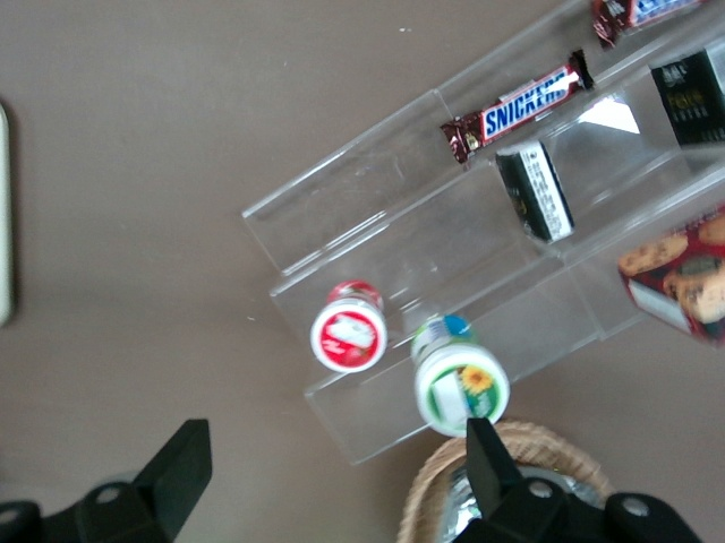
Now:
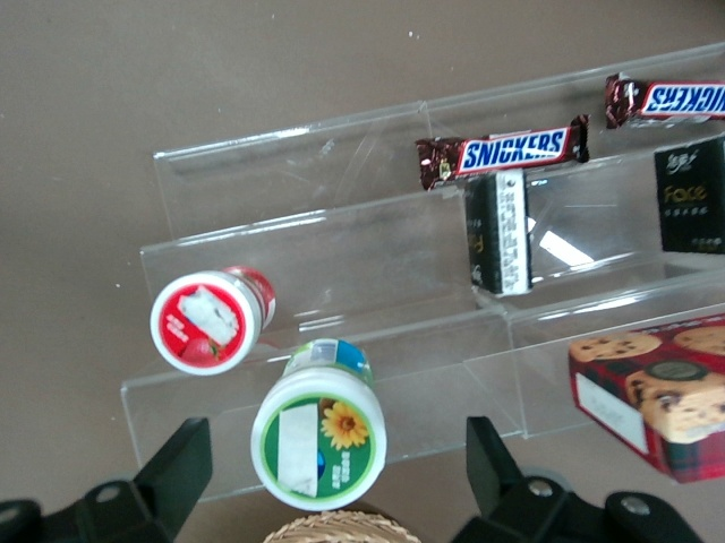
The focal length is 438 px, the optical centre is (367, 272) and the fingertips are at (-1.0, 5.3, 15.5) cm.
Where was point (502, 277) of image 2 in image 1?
[548, 228]
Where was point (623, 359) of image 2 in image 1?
[659, 267]
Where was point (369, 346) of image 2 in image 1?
[465, 311]
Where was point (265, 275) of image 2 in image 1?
[366, 281]
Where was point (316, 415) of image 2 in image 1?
[454, 379]
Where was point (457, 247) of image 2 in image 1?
[504, 207]
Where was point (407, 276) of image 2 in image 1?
[472, 243]
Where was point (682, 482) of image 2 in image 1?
[720, 347]
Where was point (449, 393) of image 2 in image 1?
[535, 324]
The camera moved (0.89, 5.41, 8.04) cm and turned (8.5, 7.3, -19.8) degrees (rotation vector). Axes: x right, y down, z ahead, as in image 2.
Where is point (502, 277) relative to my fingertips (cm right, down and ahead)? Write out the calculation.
Same point in image 1: (548, 228)
Lens distortion: small
Without the rotation = (548, 228) rotated by (-8.5, -7.3, 19.8) degrees = (480, 345)
Parallax in y = 345 - 277 = 68 px
Pixels from centre = 345 - 272 = 73 px
Depth = (focal length × move down - pixels from centre × move ahead) / parallax = (438 × 5.41 - 73 × 8.04) / 68 = (2369.58 - 586.92) / 68 = 1782.66 / 68 = 26.2 cm
Right of the camera = (x - centre x) × depth / focal length = (502 - 367) × 26.2 / 438 = 8.1 cm
Down from the camera = (y - centre y) × depth / focal length = (277 - 272) × 26.2 / 438 = 0.3 cm
Offset = (right, down, depth) - fingertips = (8.1, 0.3, 26.2) - (-1.0, 5.3, 15.5) = (9.1, -5.0, 10.7) cm
Is that point where the fingertips would close? no
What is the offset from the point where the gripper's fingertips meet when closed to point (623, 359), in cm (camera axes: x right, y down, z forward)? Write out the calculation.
Same point in image 1: (659, 267)
Lens distortion: small
Without the rotation = (659, 267) rotated by (-8.5, -7.3, 19.8) degrees = (566, 415)
Parallax in x = 566 - 623 = -57 px
Pixels from centre = 566 - 367 = 199 px
Depth = (focal length × move right - pixels from centre × move ahead) / parallax = (438 × 0.89 - 199 × 8.04) / (-57) = (389.82 - 1599.96) / (-57) = -1210.14 / (-57) = 21.2 cm
Right of the camera = (x - centre x) × depth / focal length = (623 - 367) × 21.2 / 438 = 12.4 cm
Down from the camera = (y - centre y) × depth / focal length = (359 - 272) × 21.2 / 438 = 4.2 cm
Offset = (right, down, depth) - fingertips = (12.4, 4.2, 21.2) - (-1.0, 5.3, 15.5) = (13.4, -1.1, 5.7) cm
Is that point where the fingertips would close? no
